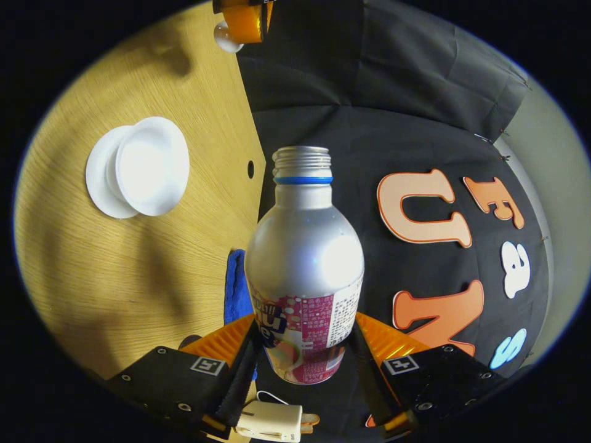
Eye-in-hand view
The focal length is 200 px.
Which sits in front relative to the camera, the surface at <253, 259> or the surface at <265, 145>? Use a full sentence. Between the surface at <253, 259> and the surface at <265, 145>, the one that comes first in depth is the surface at <253, 259>.
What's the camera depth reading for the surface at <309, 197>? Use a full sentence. The camera is separated from the surface at <309, 197> by 3.5 in.
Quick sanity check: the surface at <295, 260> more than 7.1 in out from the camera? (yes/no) no
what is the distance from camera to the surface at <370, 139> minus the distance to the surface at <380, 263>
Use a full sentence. From the camera, the surface at <370, 139> is more distant than the surface at <380, 263> by 6.2 in.
